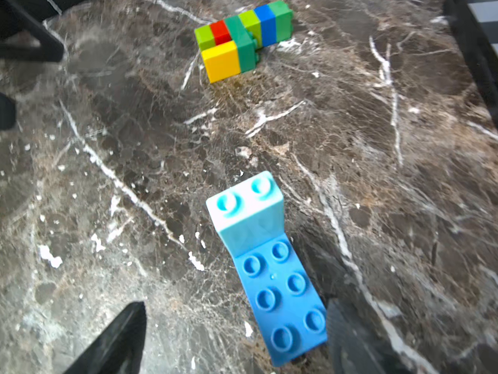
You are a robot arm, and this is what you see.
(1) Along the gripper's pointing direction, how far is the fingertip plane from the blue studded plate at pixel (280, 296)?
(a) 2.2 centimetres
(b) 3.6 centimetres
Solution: (a) 2.2 centimetres
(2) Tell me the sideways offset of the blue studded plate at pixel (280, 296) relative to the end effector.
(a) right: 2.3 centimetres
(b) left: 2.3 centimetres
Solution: (a) right: 2.3 centimetres
